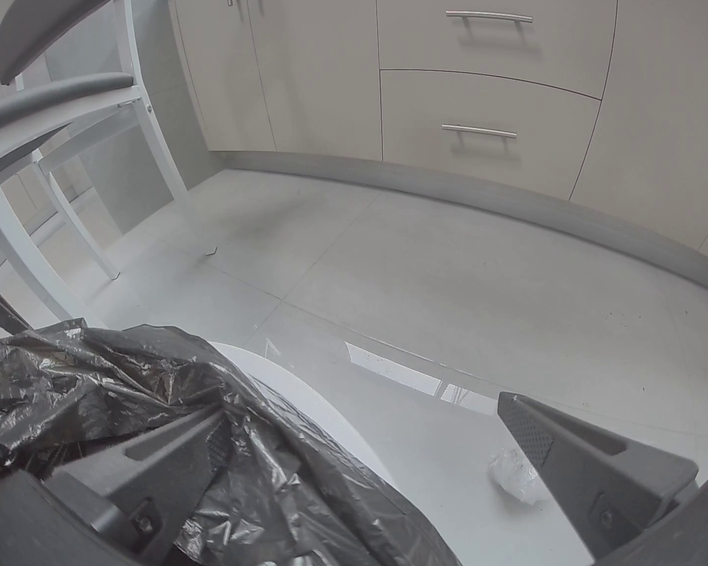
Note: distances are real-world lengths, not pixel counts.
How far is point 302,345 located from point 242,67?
797 mm

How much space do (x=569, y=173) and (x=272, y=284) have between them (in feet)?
2.148

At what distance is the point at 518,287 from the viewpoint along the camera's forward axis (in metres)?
0.432

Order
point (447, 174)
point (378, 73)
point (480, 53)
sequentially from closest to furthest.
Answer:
point (480, 53) < point (378, 73) < point (447, 174)

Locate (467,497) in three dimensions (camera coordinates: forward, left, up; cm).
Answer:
(22.9, -12.7, -25.1)

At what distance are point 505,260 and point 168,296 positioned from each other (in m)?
0.744

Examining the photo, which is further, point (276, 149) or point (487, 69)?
point (276, 149)

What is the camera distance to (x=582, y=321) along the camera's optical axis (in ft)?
1.170

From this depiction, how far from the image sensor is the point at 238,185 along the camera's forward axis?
88.3 centimetres

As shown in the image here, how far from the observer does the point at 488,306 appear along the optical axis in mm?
413

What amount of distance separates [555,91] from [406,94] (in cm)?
30.0

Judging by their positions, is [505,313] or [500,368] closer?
[500,368]

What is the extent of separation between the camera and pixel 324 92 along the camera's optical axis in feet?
1.783

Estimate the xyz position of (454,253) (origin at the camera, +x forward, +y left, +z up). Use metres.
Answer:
(0.518, -0.214, 0.063)

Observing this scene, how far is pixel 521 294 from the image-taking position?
16.54 inches

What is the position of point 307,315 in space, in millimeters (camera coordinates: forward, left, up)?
(446, 81, -57)

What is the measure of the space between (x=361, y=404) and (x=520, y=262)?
1.392 ft

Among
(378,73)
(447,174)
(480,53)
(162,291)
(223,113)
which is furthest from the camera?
(223,113)

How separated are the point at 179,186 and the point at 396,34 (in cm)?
55.1

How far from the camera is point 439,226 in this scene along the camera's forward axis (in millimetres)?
586

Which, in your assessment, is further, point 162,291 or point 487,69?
point 162,291

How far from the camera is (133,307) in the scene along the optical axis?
494 millimetres

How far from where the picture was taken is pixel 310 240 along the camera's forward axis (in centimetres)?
59.7
